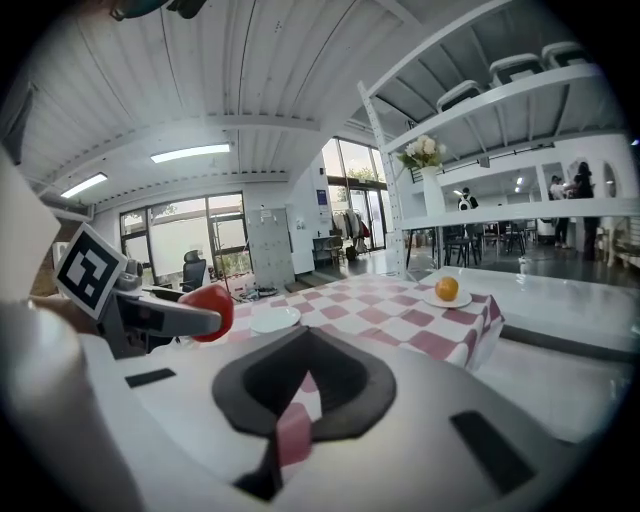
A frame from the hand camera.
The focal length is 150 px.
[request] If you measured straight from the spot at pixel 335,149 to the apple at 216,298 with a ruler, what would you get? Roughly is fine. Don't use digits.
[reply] five hundred ninety-three centimetres
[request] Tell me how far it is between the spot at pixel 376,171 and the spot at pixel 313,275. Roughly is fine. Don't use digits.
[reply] five hundred ten centimetres
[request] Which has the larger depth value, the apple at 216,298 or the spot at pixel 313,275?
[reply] the spot at pixel 313,275
